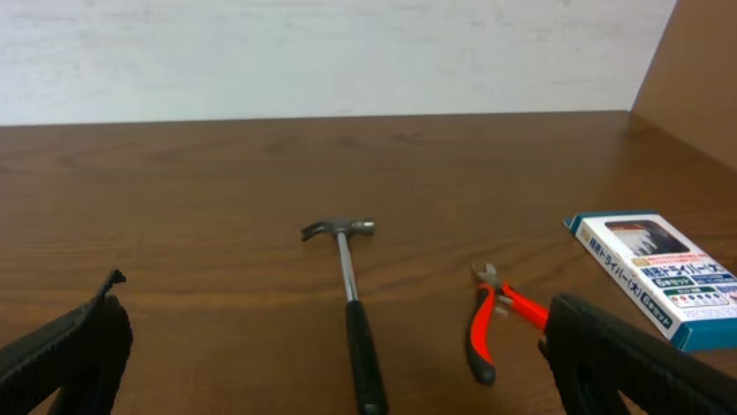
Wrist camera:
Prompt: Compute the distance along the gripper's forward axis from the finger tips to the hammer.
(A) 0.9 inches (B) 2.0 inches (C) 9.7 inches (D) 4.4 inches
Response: (D)

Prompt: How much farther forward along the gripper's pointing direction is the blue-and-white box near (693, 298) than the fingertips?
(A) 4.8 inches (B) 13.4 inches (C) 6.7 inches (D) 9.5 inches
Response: (C)

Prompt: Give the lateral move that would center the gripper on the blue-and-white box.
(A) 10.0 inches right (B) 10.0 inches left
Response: (A)

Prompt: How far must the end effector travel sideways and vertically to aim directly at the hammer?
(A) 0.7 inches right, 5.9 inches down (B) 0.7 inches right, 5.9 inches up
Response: (A)

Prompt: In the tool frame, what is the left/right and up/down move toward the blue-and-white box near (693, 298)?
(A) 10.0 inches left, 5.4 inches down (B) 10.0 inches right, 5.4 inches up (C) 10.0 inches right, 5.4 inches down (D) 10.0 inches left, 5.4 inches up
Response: (C)

